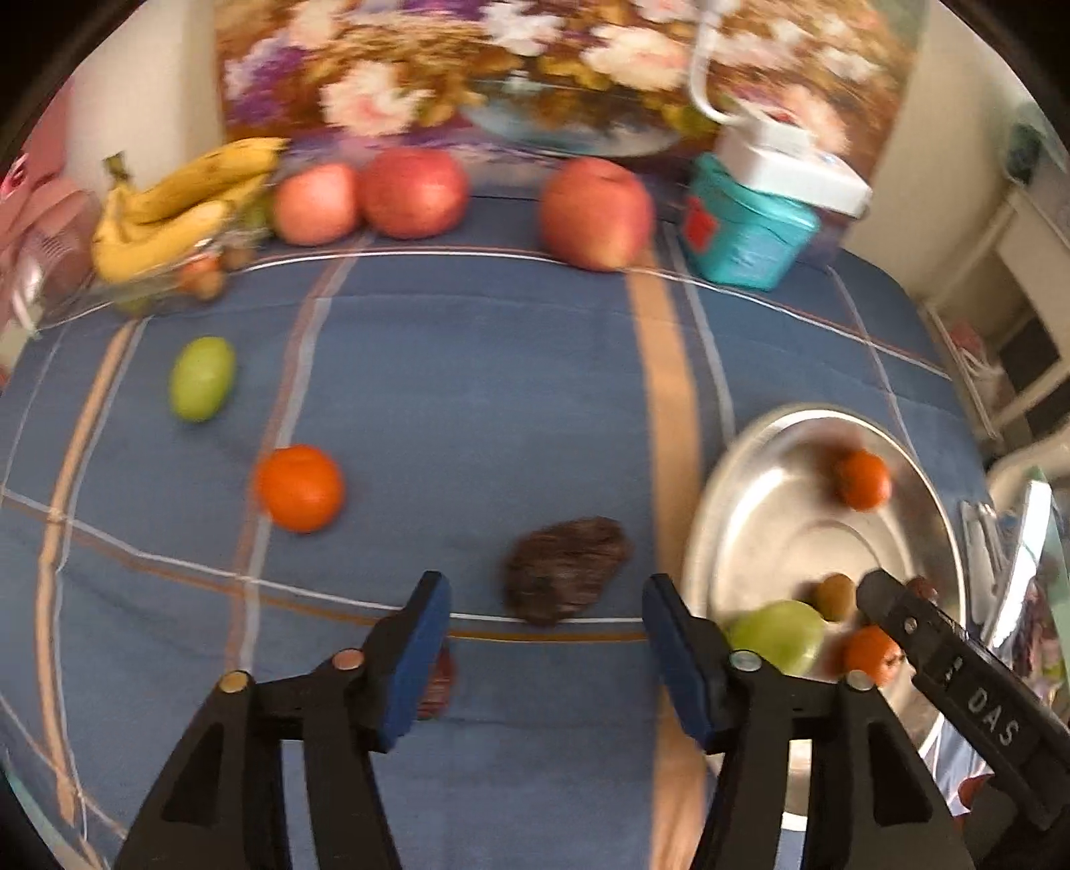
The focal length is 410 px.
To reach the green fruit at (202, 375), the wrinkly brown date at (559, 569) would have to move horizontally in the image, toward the left.
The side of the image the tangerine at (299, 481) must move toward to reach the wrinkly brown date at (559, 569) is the right.
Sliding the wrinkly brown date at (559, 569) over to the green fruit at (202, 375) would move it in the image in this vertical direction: up.
